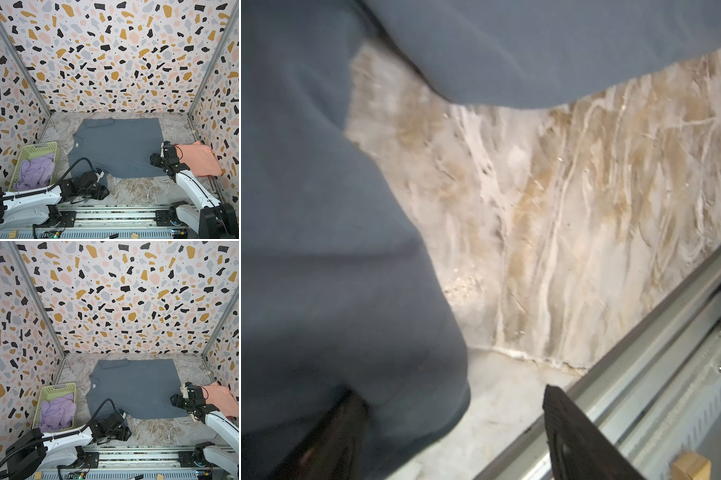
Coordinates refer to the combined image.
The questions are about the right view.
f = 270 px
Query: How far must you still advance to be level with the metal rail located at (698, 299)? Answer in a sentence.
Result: Along the gripper's pointing direction, the metal rail located at (698, 299) lies ahead of the fingertips by 12.0 cm.
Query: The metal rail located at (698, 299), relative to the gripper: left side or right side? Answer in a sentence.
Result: The side of the gripper that the metal rail located at (698, 299) is on is the right.
